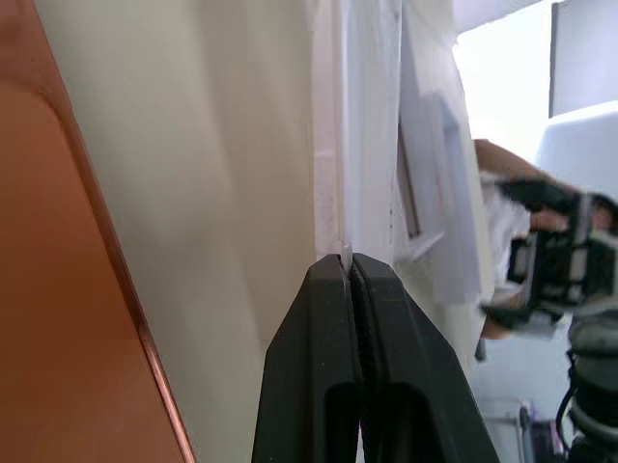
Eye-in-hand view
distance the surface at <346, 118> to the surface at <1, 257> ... 8.1 cm
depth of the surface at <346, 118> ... 9.7 cm
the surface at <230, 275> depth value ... 13.0 cm
